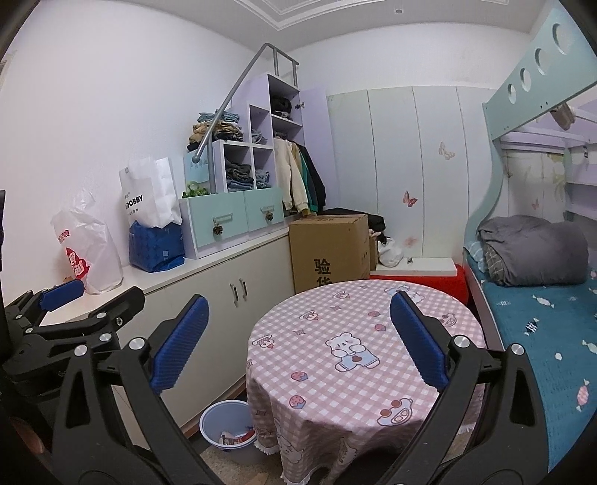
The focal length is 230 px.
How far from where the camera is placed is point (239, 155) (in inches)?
53.81

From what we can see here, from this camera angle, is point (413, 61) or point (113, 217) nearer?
point (113, 217)

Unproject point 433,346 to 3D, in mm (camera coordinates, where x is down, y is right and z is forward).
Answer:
(44, 50, 68)

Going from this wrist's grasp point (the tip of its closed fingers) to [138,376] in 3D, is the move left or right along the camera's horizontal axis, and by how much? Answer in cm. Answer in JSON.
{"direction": "left", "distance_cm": 5.4}

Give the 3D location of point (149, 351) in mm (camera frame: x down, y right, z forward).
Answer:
(46, -58, 65)

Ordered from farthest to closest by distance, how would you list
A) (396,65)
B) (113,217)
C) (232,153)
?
(396,65), (232,153), (113,217)

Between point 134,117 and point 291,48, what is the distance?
1.80 metres

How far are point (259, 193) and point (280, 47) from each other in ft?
5.74

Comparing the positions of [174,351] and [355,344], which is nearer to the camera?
[174,351]

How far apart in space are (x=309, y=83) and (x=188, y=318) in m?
2.34

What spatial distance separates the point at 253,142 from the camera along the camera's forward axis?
1.45 metres

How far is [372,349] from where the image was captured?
418 mm

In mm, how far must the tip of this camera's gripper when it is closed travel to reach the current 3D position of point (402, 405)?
313

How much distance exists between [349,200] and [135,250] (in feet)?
5.44

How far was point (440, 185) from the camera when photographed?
157.1 cm

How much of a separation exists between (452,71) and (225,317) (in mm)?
2434

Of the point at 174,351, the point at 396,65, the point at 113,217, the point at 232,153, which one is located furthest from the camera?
the point at 396,65

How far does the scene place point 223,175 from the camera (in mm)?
1158

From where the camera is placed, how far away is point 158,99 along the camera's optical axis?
1.06m

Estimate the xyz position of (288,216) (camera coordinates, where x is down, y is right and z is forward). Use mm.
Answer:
(-102, -88, 1693)

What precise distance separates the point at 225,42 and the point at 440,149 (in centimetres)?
208.2

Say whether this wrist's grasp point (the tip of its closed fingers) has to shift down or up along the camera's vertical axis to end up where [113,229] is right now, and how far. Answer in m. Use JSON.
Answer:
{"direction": "up", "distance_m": 0.042}

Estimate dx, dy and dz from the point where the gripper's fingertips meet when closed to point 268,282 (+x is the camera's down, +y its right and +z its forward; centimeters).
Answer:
(26.6, -18.6, 118.5)

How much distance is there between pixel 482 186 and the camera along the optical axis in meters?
1.39

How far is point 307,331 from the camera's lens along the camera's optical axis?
518 millimetres

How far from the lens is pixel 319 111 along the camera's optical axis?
6.035ft

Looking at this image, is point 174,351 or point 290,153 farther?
point 290,153
